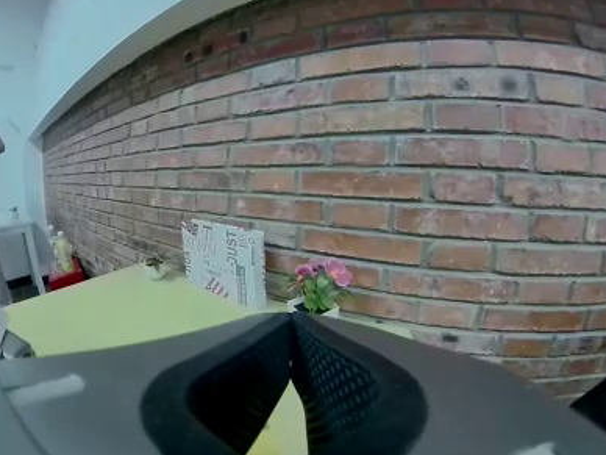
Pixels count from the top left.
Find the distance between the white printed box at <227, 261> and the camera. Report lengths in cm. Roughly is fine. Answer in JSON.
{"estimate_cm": 51}
